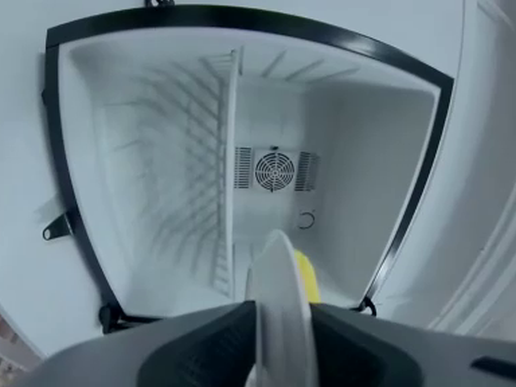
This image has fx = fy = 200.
**Question:** Judging by the image, how wide do you think the round fan grille at [276, 169] is?
**Answer:** 7.6 cm

